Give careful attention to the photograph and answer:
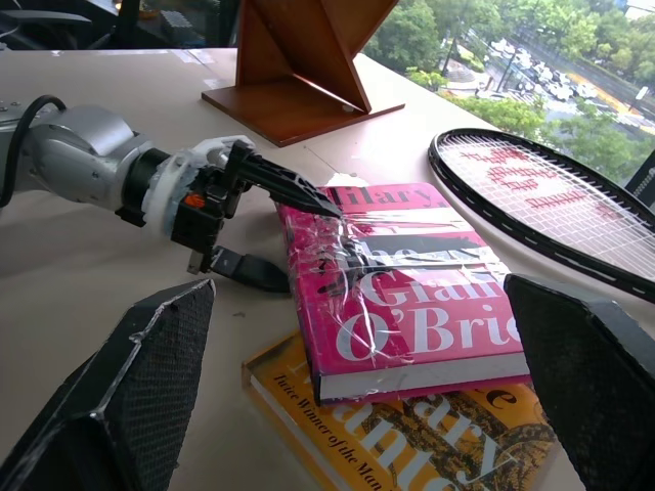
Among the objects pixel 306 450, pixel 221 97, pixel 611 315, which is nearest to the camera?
pixel 611 315

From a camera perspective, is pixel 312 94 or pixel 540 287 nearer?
pixel 540 287

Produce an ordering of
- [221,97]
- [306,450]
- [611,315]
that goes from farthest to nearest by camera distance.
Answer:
[221,97]
[306,450]
[611,315]

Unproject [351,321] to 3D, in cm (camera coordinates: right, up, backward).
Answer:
(1.6, -4.5, -24.3)

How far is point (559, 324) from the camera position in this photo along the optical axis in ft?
0.260

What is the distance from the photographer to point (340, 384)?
218 millimetres

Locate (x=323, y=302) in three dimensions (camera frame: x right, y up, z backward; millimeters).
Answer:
(0, -35, -253)

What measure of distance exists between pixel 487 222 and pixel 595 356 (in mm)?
400

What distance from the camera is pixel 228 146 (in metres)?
0.302

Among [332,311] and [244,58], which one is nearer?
[332,311]

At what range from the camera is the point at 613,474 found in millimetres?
66

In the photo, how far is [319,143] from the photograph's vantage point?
52.1 cm

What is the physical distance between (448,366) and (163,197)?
0.669 ft

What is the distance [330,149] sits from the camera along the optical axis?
0.515m

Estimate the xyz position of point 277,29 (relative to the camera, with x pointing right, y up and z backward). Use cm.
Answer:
(-6.4, 29.5, -54.2)

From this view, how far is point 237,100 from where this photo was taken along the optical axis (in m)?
0.557

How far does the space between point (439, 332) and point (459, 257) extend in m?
0.082

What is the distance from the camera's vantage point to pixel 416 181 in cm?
49.3

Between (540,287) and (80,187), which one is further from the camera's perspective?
(80,187)

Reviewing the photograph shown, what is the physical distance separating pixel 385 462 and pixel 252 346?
11.3cm

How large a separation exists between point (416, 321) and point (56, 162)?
0.818 feet

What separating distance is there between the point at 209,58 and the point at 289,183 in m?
0.532

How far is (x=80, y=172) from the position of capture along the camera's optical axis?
0.850 feet
